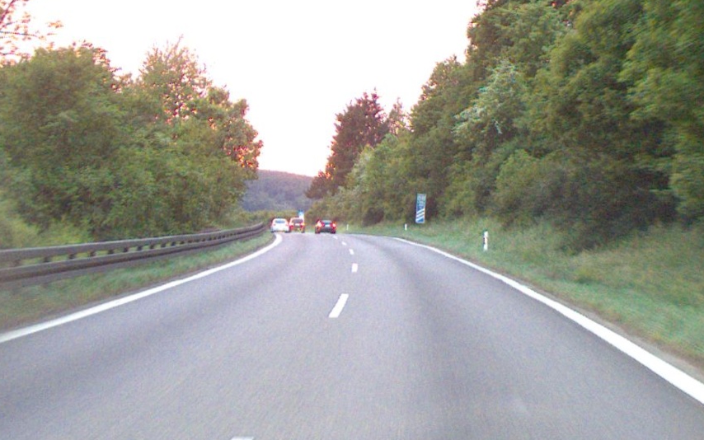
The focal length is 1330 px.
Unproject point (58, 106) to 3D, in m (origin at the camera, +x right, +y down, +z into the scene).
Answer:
(-12.31, -4.55, 57.33)

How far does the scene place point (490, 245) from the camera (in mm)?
53065

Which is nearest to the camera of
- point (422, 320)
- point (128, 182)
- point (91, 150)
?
point (422, 320)

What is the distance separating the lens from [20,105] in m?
57.0

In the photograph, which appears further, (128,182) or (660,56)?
(128,182)

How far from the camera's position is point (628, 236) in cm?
3982

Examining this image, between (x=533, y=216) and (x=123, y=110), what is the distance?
786 inches

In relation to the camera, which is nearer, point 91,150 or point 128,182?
point 128,182

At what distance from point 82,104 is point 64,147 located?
2.16m

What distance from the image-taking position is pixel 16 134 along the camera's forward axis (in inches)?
2296

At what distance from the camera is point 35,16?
71002 mm

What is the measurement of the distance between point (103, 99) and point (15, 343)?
155 ft

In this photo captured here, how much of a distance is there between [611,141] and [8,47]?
33.7 meters

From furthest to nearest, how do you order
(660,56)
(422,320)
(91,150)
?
(91,150) → (660,56) → (422,320)

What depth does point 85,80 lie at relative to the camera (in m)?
58.9

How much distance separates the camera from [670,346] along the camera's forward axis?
16.0 metres

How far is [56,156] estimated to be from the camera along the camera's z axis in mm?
56969

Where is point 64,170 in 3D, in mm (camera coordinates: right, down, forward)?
(-11906, -1945, 56742)

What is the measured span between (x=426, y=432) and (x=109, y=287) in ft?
59.8

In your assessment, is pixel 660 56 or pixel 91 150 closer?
pixel 660 56

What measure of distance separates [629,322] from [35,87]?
4189 cm

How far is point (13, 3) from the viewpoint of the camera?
6431cm

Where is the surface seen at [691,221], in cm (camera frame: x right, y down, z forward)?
(875, 4, 3376)
